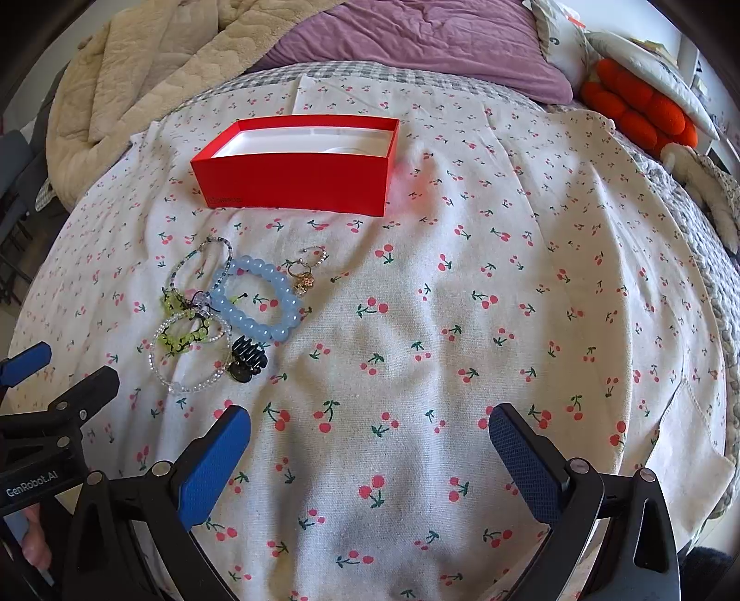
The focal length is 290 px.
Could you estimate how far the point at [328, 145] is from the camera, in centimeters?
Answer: 21.8 cm
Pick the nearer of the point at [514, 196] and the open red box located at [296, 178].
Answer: the open red box located at [296, 178]
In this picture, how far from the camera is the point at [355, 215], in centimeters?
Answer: 22.2 cm
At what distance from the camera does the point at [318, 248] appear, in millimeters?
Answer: 201 mm
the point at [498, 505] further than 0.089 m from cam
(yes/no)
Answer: yes
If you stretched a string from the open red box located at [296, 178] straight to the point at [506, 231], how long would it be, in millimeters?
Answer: 180 mm
